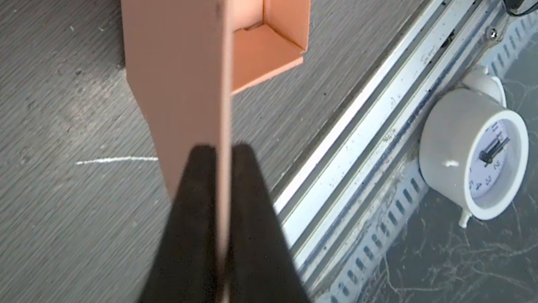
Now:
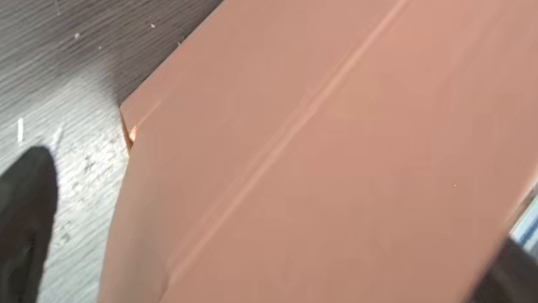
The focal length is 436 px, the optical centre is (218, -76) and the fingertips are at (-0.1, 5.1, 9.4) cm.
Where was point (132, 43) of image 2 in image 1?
[44, 0]
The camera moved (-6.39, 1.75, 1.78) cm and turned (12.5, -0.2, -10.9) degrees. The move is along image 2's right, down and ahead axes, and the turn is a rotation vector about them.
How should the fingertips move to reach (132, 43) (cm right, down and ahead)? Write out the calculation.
Same point in image 1: (44, 0)
Lens distortion: small
Corrected for the turn = (44, 0) rotated by (-12.5, 0.2, 10.9) degrees = (15, 65)
Parallax in x = 15 - 132 = -117 px
Pixels from centre = 15 - 218 = -203 px
Depth = (focal length * move right - pixels from centre * move ahead) / parallax = (436 * (-6.39) - (-203) * 1.78) / (-117) = (-2786.04 - (-361.34)) / (-117) = -2424.7 / (-117) = 20.7 cm
Right of the camera ≈ -4.1 cm
Down from the camera ≈ 5.3 cm
From the fingertips = (right, down, depth) - fingertips = (-4.1, 5.3, 20.7) - (-0.1, 5.1, 9.4) = (-4.0, 0.2, 11.3) cm
Would the fingertips close on that exact spot? no
